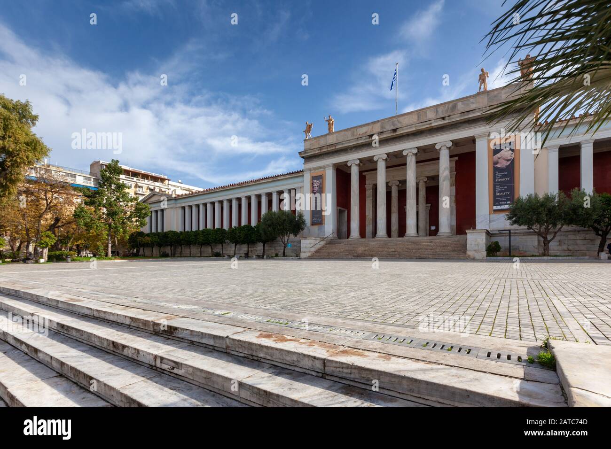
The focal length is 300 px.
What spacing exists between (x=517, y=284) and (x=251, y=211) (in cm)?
3994

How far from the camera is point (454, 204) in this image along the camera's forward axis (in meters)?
29.7

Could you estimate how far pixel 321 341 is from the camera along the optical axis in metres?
3.32

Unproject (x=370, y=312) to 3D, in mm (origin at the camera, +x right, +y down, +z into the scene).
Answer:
(1035, 1412, 4836)

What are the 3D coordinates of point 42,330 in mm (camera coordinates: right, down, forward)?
(-4359, 1765, 5004)

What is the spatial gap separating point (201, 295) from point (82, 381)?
3491mm

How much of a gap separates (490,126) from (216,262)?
24191 mm

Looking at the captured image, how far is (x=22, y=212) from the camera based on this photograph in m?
30.1

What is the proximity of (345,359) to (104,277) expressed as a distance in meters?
11.8

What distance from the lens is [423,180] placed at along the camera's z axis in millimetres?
32812

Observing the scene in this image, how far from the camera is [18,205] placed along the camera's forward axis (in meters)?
29.2

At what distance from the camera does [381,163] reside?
1211 inches

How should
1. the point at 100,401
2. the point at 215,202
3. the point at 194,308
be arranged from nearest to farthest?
the point at 100,401, the point at 194,308, the point at 215,202

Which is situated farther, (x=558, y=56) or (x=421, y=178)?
(x=421, y=178)

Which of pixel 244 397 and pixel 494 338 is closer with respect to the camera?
pixel 244 397

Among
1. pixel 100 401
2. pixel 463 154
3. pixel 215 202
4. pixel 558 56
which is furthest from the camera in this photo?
pixel 215 202

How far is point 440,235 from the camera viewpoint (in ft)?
85.4

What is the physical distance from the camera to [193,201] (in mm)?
51250

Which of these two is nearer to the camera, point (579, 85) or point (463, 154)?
point (579, 85)

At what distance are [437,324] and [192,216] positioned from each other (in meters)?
52.4

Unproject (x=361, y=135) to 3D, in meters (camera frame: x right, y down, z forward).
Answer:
(5.97, -9.51, 32.06)

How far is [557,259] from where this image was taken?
17641 millimetres

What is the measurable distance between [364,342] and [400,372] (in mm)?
823
